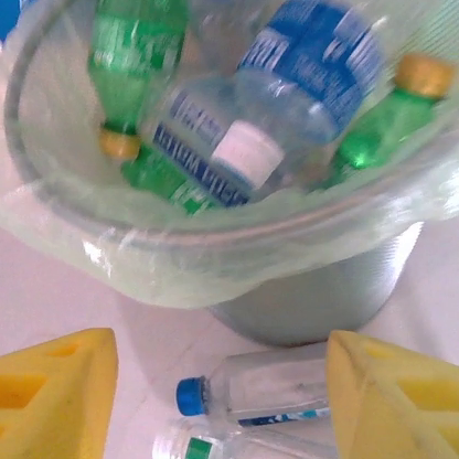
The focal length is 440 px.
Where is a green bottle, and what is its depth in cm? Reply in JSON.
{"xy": [141, 11], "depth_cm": 26.5}
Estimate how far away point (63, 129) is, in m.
0.262
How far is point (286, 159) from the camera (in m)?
0.219
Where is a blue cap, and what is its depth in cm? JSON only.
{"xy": [190, 388], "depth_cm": 36.7}
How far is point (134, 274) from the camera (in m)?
0.181
